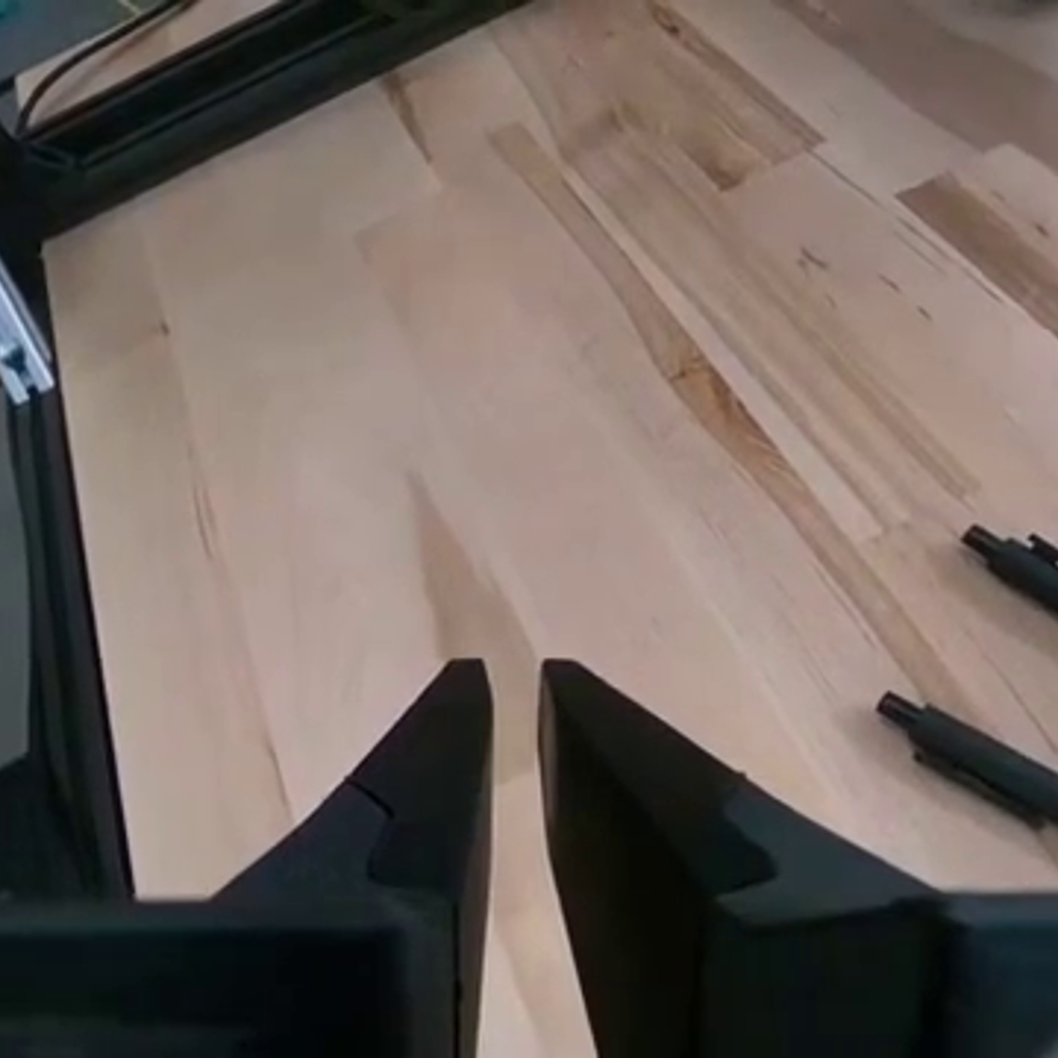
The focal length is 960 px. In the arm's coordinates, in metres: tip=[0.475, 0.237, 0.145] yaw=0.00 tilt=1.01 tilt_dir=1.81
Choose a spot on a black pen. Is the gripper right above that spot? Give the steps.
Black pen: pixel (956, 747)
Where the gripper would land: (701, 940)
Error right in the image ≈ 0.065 m
Error up in the image ≈ 0.037 m
Image right, in the arm's axes = (cos(yaw), sin(yaw)) = (cos(0.00), sin(0.00)) = (1.000, 0.000)
Image up, in the arm's axes = (-sin(yaw), cos(yaw)) = (0.000, 1.000)
Move = error right * image right + error up * image up = 0.065 * (1.000, 0.000) + 0.037 * (0.000, 1.000) = (0.065, 0.037) m
Target = tip + move = (0.475, 0.237) + (0.065, 0.037) = (0.540, 0.274) m
Distance to move = sqrt(0.065^2 + 0.037^2) = 0.075 m
Lined up (within 0.02 m)? 0.075 >= 0.02, so no
